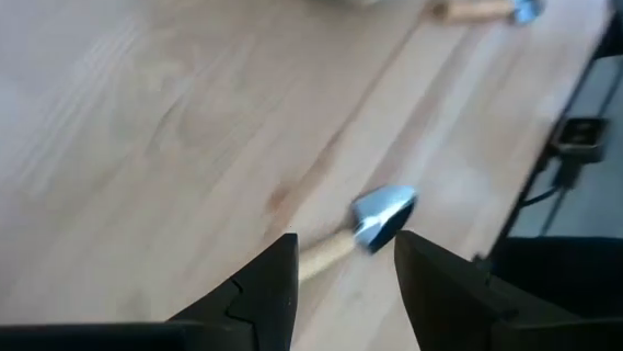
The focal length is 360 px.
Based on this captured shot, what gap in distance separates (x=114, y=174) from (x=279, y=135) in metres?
0.097

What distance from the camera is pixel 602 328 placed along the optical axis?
0.037 metres

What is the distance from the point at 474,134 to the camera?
336mm

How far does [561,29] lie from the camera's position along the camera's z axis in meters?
0.399

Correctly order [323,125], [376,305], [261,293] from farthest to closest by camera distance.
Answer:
1. [376,305]
2. [323,125]
3. [261,293]

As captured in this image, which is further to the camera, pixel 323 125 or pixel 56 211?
pixel 323 125

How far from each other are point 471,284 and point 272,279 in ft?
0.131

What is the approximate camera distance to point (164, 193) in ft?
0.642

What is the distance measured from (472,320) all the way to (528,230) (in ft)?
1.251

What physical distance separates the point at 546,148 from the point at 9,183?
476 mm

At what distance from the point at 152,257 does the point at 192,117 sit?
8.0 cm

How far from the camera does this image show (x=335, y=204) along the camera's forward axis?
0.843 ft

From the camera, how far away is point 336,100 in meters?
0.250

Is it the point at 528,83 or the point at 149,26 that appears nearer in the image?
the point at 149,26

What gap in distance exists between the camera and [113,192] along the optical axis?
18.2cm

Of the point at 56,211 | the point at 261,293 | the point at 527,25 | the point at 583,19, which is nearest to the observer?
the point at 261,293

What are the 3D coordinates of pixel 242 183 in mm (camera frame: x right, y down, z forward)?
(-43, 5, 219)

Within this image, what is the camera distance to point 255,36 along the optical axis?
215mm

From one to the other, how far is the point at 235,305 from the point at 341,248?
19.4 centimetres

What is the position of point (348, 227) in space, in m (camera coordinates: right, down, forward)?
(0.028, 0.039, 0.265)

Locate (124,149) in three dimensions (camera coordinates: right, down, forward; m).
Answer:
(-0.097, -0.013, 0.183)

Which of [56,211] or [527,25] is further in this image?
[527,25]

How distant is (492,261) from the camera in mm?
361
